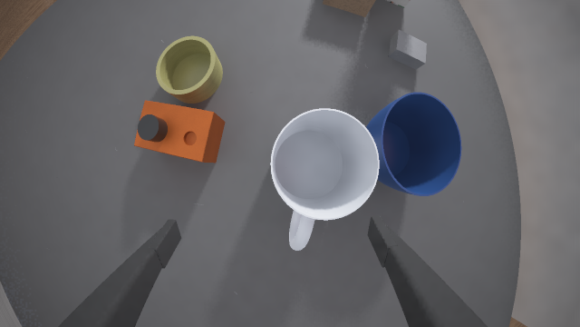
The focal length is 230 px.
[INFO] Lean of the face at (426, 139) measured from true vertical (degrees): 10
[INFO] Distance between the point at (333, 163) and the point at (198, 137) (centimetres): 12.6
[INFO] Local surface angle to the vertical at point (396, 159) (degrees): 90
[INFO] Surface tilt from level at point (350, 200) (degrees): 89
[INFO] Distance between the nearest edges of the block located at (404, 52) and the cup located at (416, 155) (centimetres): 7.0
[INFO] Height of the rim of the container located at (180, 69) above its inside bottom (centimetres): 3.1
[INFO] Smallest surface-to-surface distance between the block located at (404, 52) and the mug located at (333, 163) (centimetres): 12.4
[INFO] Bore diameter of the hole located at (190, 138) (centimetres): 1.2
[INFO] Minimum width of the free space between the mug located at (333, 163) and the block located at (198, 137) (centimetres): 5.5
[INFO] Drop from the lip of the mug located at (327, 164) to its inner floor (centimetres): 8.0
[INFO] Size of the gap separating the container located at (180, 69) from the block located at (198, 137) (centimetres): 1.2
